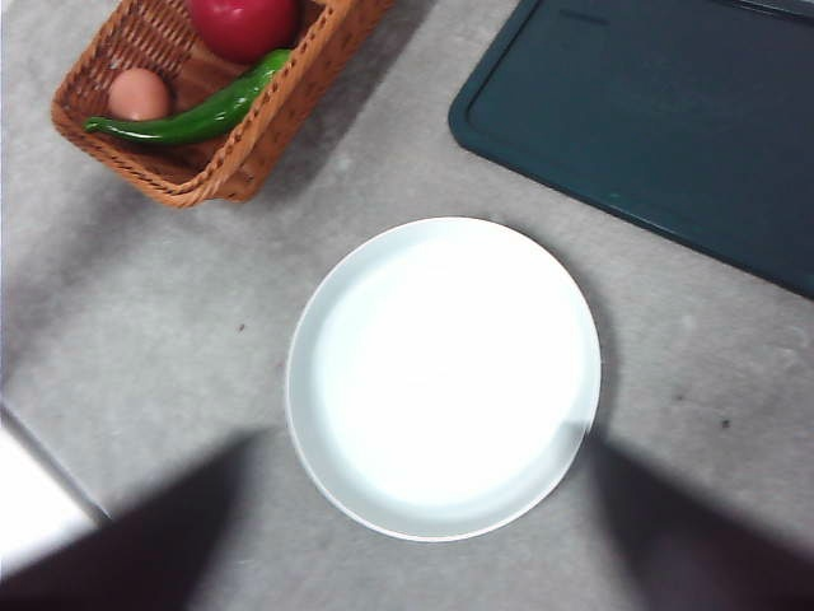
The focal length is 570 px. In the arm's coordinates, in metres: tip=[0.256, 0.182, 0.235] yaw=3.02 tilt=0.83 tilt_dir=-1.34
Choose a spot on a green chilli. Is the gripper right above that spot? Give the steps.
Green chilli: pixel (192, 117)
Spot straight below the gripper: (548, 500)
Error right in the image: about -0.230 m
Error up in the image: about 0.264 m
Image right, in the arm's axes = (cos(yaw), sin(yaw)) = (cos(3.02), sin(3.02)) = (-0.993, 0.121)
Image up, in the arm's axes = (-sin(yaw), cos(yaw)) = (-0.121, -0.993)
Move = error right * image right + error up * image up = -0.230 * (-0.993, 0.121) + 0.264 * (-0.121, -0.993) = (0.196, -0.290) m
New position = tip + move = (0.256, 0.182) + (0.196, -0.290) = (0.452, -0.108) m
Distance to move = sqrt(0.196^2 + (-0.290)^2) = 0.350 m
Lined up (within 0.02 m)? 0.350 >= 0.02, so no
